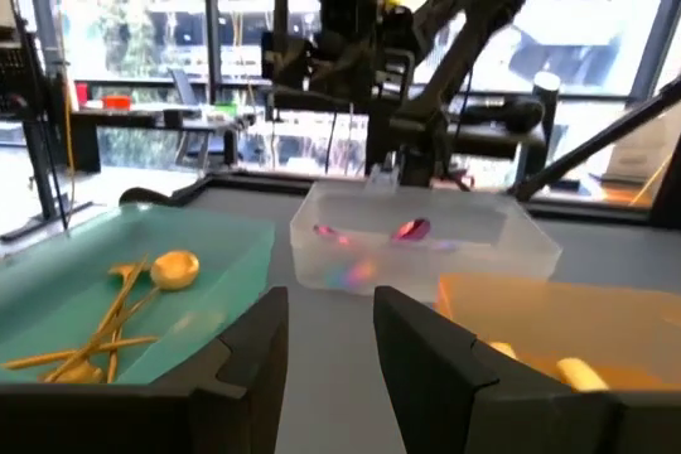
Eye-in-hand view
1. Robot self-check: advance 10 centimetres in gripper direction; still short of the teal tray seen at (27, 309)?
yes
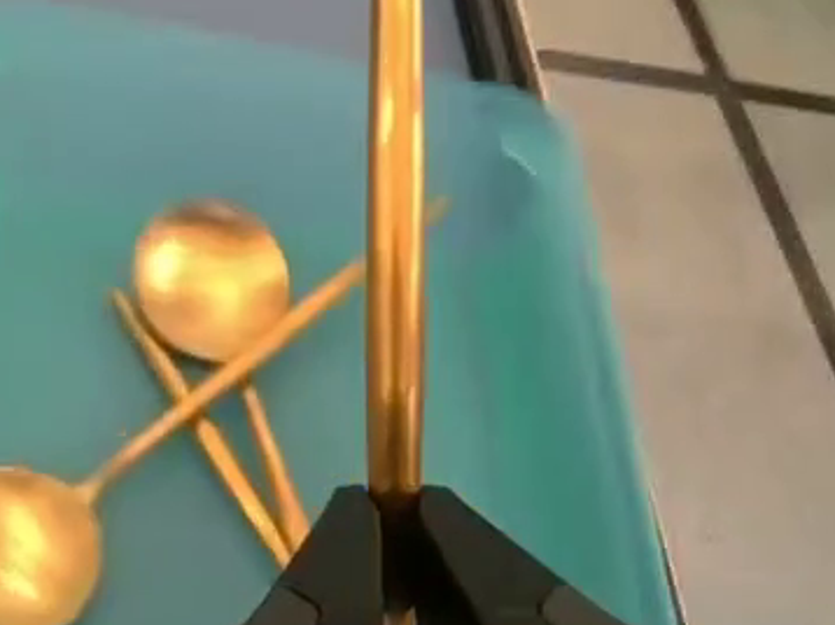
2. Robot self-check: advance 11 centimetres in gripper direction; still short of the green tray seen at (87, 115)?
yes
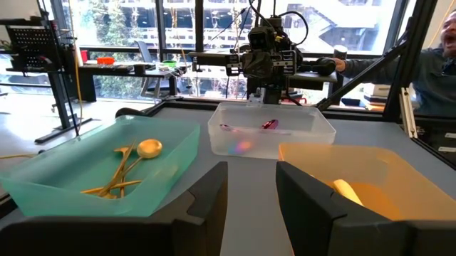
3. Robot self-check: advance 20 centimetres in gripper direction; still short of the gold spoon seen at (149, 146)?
yes
